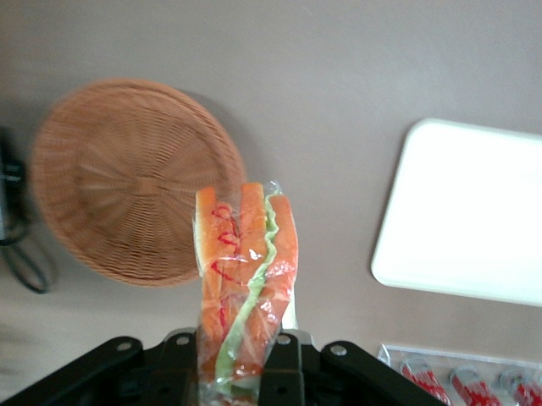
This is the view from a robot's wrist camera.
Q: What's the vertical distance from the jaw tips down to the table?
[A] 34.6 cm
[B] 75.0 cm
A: A
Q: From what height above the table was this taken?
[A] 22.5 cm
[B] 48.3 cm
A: B
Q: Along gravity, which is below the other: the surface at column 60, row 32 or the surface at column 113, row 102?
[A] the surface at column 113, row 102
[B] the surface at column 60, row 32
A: B
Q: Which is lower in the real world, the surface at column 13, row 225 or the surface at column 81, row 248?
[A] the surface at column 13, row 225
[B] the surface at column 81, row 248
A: A
